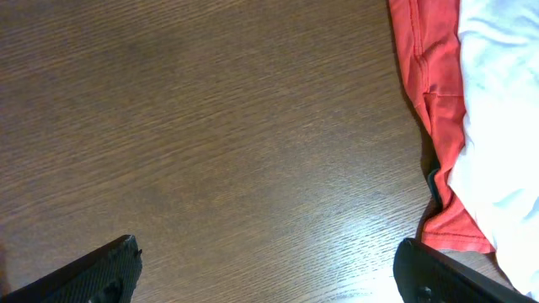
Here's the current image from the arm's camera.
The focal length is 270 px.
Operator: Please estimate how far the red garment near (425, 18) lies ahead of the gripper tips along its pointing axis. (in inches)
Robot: The remaining forward travel before the fingers are even with the red garment near (425, 18) is 7 in.
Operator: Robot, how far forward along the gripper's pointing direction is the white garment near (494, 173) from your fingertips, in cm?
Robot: Ignoring sideways offset, the white garment near (494, 173) is ahead of the fingertips along the approach axis by 13 cm.
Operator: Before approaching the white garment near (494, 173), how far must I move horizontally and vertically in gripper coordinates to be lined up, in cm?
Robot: In the gripper's frame, pointing the fingers straight at the white garment near (494, 173) calls for a shift of 19 cm to the right and 4 cm down.
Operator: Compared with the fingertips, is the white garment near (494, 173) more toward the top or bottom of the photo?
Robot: The white garment near (494, 173) is nearer the top of the photo than the fingertips.
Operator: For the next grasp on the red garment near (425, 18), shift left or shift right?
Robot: The lateral correction needed for the red garment near (425, 18) is to the right.
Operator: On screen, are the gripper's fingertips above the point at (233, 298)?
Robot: Yes.
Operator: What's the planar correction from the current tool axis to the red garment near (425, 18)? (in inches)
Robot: To line the gripper up with the red garment near (425, 18) in its own frame, it should move 5 in to the right and 3 in up.
